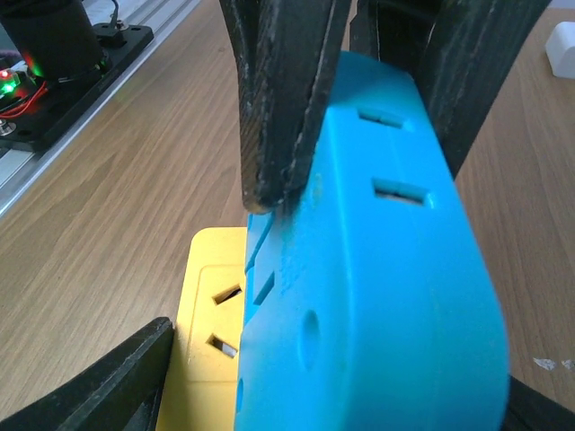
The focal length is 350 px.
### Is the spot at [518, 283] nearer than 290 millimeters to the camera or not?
yes

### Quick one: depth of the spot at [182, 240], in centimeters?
21.2

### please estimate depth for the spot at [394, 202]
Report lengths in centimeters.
3.7

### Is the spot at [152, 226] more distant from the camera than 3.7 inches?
yes

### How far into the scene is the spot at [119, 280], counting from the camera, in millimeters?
196

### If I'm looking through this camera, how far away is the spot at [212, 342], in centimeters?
8.5

